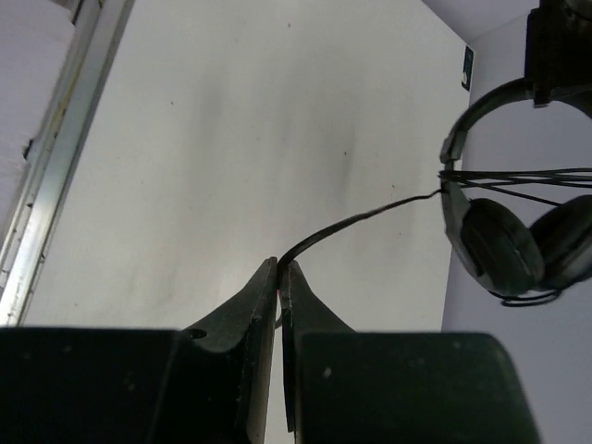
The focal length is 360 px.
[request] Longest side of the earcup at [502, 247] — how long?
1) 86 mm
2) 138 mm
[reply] 1) 86 mm
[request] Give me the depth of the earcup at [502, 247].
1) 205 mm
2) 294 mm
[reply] 2) 294 mm
